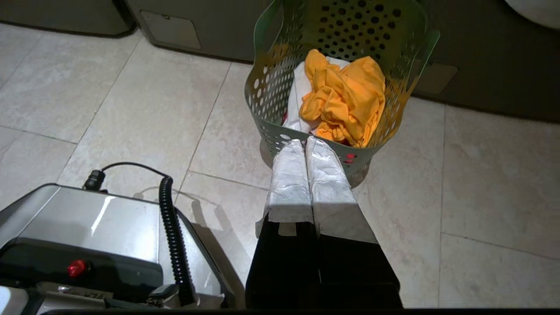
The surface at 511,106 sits 76.5 cm from the camera.
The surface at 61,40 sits 94.2 cm from the camera.
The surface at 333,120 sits 66.6 cm from the camera.
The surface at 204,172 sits 75.3 cm from the camera.
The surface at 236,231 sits 69.3 cm from the camera.
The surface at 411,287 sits 64.2 cm from the camera.
